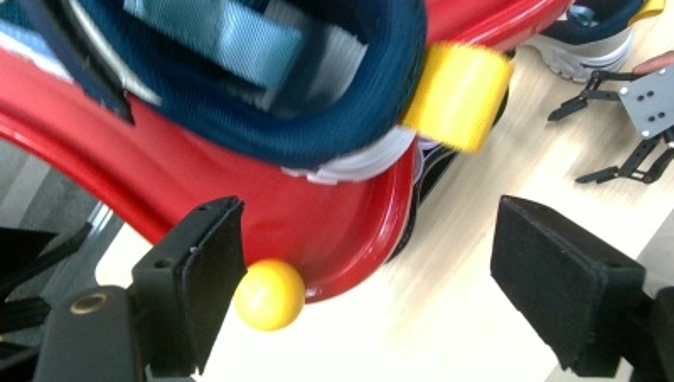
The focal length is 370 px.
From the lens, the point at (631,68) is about 448 mm away.
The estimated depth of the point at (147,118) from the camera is 163 mm.
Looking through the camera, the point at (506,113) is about 474 mm away.
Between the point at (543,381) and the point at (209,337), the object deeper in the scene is the point at (543,381).
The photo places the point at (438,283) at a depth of 468 mm.
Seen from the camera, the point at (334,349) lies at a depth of 486 mm.
